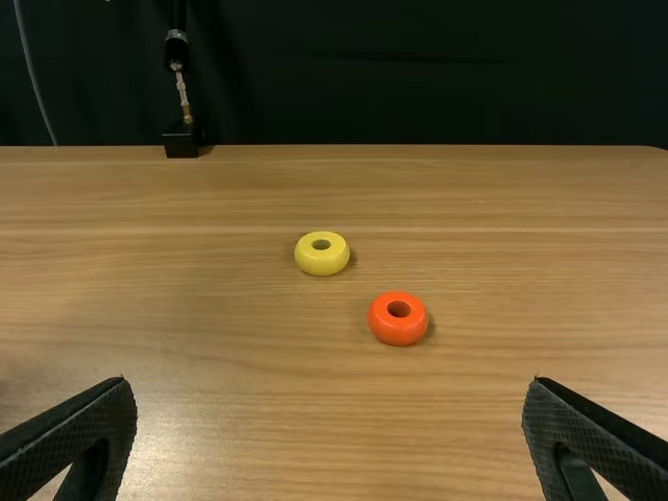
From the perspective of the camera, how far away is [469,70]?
63.6 centimetres

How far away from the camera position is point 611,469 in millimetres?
66

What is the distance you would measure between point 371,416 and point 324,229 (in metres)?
0.21

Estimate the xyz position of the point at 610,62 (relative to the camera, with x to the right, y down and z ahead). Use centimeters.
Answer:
(43.3, -29.2, 61.3)

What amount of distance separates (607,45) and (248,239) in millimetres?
614

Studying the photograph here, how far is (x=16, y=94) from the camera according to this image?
0.69 m

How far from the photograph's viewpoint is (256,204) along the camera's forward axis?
1.519 ft

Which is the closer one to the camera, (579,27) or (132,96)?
(579,27)

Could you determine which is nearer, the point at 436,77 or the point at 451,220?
the point at 451,220

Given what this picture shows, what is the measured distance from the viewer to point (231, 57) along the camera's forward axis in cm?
65.6

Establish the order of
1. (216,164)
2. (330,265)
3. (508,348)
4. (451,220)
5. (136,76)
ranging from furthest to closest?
(136,76) → (216,164) → (451,220) → (330,265) → (508,348)

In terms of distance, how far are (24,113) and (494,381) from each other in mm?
844

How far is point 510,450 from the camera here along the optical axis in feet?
0.75

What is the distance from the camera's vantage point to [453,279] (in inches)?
13.84

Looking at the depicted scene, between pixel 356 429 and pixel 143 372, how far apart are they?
0.15 meters

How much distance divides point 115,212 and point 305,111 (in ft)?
1.21

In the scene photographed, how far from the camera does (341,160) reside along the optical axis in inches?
21.90

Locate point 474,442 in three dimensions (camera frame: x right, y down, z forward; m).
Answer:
(0.085, 0.110, 0.234)

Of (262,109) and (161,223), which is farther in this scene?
(262,109)

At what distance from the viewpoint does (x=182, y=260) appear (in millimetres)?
379

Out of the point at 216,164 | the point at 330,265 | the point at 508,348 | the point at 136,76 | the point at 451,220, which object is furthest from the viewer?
the point at 136,76

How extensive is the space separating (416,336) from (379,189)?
245 millimetres

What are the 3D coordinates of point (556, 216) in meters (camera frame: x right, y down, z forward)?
(0.246, -0.039, 0.432)
